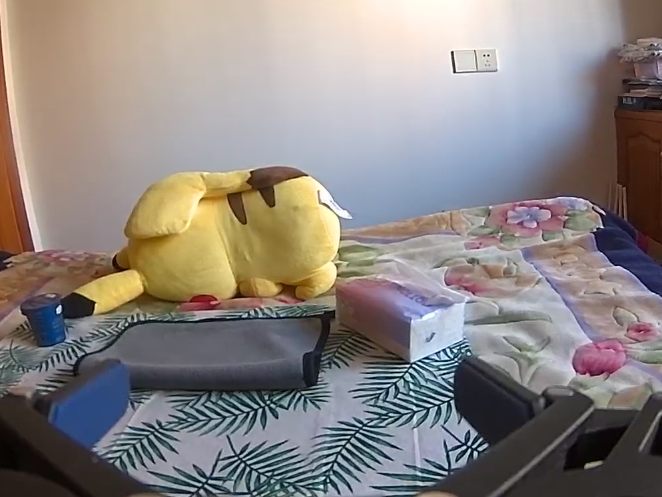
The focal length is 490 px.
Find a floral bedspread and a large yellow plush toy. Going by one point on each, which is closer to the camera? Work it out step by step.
Floral bedspread: at (552, 313), depth ≈ 61.0 cm
Large yellow plush toy: at (260, 232), depth ≈ 80.7 cm
Comparison: 61.0 < 80.7
Answer: floral bedspread
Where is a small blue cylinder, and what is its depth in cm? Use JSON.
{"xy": [42, 310], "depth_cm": 63.6}
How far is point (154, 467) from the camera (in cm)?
38.5
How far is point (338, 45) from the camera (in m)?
1.66
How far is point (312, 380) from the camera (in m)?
0.49
